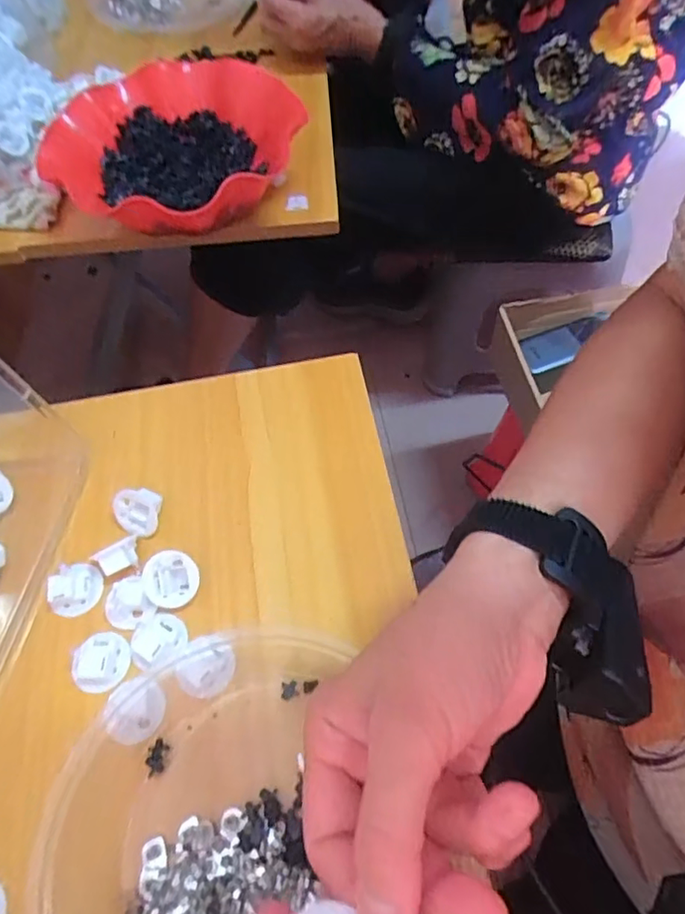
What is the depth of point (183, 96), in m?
0.491
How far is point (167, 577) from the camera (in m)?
0.338
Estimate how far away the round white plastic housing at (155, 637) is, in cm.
32.7
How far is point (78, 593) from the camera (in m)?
0.340
